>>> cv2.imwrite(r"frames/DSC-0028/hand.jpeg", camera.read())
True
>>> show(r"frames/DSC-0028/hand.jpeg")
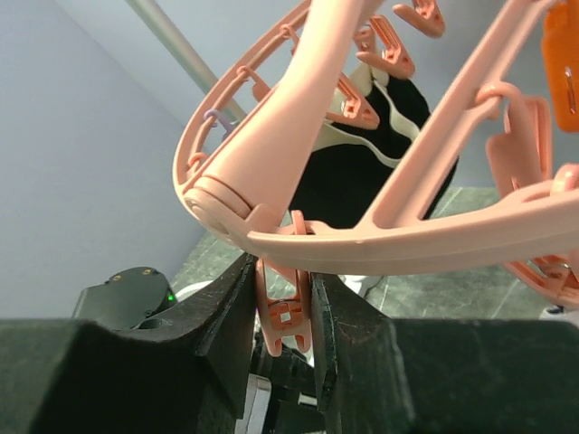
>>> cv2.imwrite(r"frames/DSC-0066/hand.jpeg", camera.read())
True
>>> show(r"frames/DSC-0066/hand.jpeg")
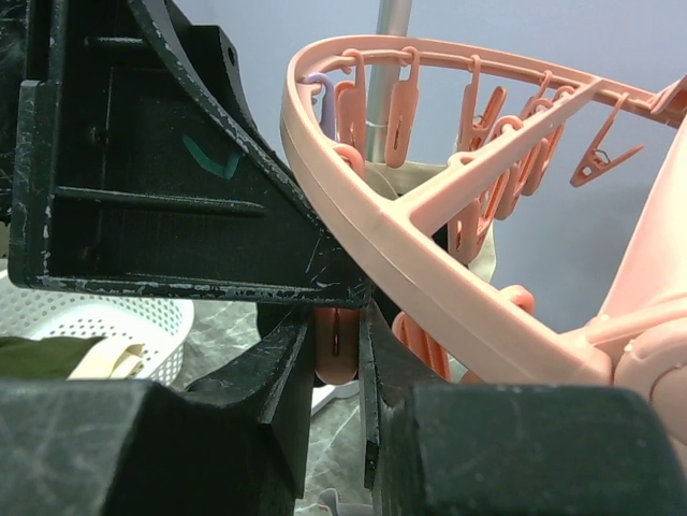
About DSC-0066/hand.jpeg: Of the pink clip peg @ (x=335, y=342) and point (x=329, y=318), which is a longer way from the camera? point (x=329, y=318)
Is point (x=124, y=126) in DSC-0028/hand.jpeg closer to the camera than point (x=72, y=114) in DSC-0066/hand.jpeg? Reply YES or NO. NO
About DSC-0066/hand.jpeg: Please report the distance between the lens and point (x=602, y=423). 33 mm
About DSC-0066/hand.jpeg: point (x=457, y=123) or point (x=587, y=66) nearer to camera point (x=587, y=66)
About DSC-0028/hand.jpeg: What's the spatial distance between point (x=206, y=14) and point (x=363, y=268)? 578 mm
